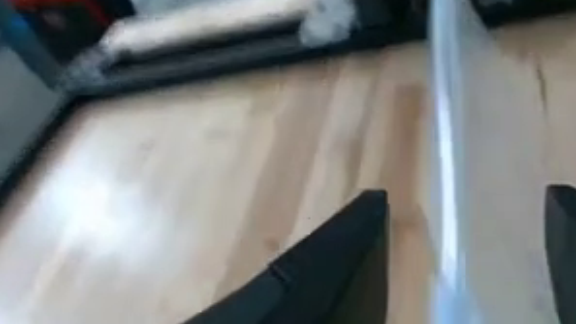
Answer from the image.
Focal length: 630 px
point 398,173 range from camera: 469 mm
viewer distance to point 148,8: 3166 mm
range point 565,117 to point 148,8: 2951 mm
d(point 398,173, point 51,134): 428 mm
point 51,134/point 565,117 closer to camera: point 565,117
